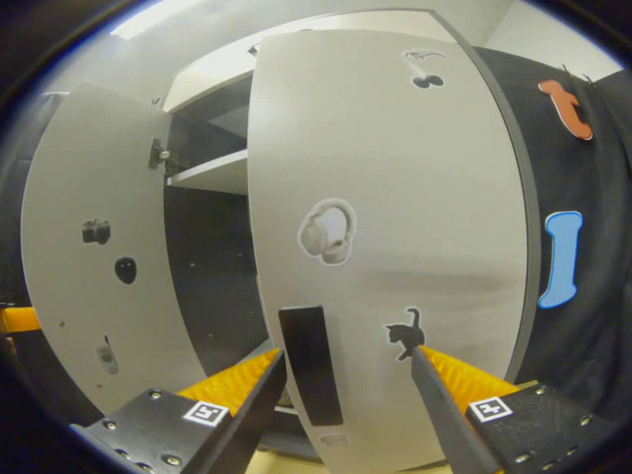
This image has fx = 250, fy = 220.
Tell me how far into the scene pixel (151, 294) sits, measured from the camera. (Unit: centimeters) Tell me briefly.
That's 29.6 centimeters.
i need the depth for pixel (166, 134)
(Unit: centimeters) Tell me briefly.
33.8 centimeters from the camera.
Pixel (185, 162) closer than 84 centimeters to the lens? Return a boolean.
True
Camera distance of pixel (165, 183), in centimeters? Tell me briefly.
I'd estimate 35.3 centimeters.
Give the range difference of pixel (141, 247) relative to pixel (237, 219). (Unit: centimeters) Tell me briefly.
About -27.0 centimeters.
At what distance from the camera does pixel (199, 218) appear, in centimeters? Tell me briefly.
Close to 44.3 centimeters.
